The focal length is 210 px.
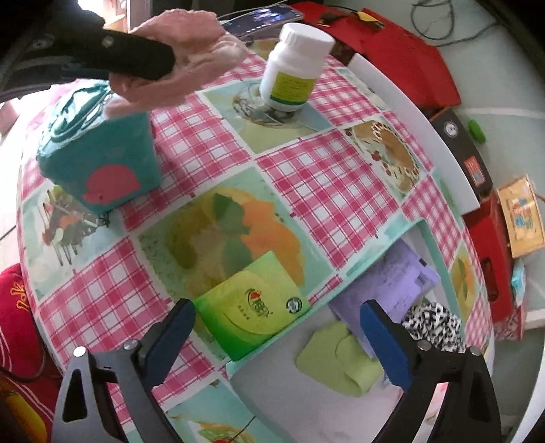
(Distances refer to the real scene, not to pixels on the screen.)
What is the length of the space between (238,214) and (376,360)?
0.532ft

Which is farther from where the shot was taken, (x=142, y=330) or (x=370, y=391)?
(x=370, y=391)

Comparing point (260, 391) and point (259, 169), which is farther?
point (259, 169)

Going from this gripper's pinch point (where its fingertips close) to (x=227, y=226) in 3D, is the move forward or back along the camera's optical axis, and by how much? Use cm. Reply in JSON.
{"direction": "forward", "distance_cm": 2.6}

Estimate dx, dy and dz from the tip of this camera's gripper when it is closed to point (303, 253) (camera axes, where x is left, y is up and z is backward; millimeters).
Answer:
(-21, 27, -36)

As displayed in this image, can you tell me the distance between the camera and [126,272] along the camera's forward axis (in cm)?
12.6

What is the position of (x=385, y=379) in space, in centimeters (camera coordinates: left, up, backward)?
(-10.6, -13.5, -15.0)

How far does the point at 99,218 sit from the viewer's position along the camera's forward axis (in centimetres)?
12.8

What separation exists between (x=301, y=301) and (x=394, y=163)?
22.7 cm

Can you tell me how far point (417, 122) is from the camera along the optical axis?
0.29 metres

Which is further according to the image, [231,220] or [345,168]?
[345,168]

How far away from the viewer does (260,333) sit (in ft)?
0.39

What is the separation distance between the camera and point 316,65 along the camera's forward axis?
0.14 metres

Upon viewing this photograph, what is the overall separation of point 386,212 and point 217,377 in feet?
0.74

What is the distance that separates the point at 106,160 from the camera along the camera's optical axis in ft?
0.27

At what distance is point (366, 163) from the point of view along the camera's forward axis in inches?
8.53

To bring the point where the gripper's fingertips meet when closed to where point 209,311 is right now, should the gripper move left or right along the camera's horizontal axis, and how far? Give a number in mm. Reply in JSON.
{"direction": "left", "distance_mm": 41}

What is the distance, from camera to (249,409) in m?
0.11

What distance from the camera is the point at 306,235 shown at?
0.17 metres

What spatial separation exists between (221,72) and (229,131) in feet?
0.35

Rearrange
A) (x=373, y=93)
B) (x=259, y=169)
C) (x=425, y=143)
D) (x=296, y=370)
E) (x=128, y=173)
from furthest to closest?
(x=425, y=143) → (x=373, y=93) → (x=259, y=169) → (x=296, y=370) → (x=128, y=173)

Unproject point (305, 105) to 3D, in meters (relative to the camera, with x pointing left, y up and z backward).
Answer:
(-0.037, 0.169, -0.221)

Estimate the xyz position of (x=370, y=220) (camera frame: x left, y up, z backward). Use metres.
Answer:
(-0.094, 0.020, -0.196)

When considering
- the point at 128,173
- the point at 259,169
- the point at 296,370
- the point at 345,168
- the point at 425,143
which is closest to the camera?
the point at 128,173

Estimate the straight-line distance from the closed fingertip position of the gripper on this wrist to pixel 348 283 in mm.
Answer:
49

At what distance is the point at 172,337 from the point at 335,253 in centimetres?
14.0

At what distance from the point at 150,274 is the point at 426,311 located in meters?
0.23
